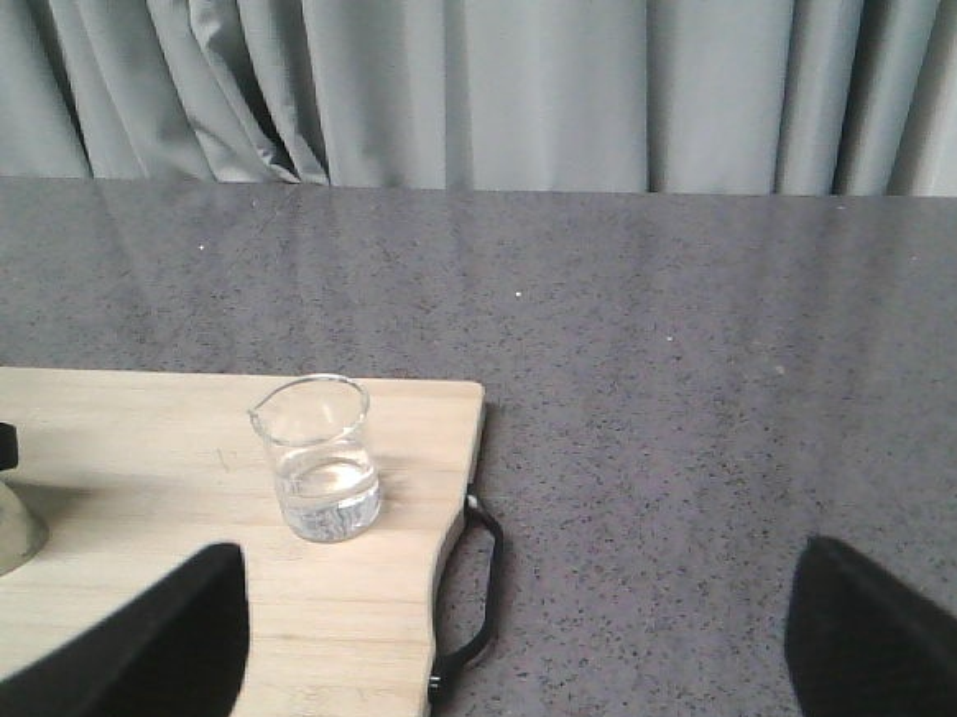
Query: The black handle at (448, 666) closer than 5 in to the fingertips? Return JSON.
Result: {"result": false}
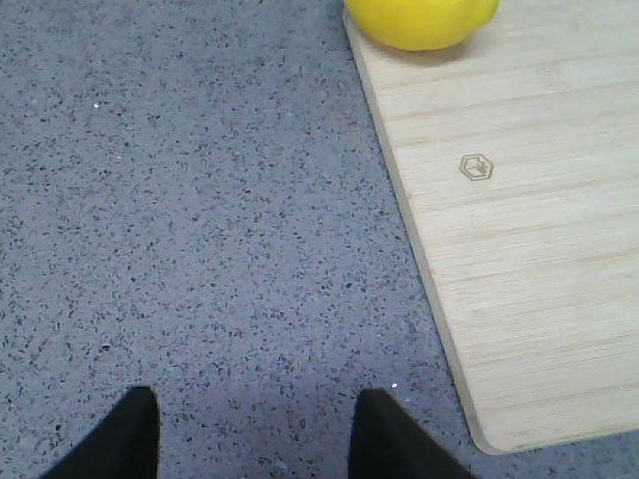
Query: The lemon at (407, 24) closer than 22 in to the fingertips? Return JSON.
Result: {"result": true}
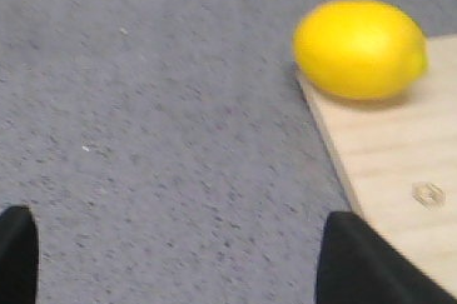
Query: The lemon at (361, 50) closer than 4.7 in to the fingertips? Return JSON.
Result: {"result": false}
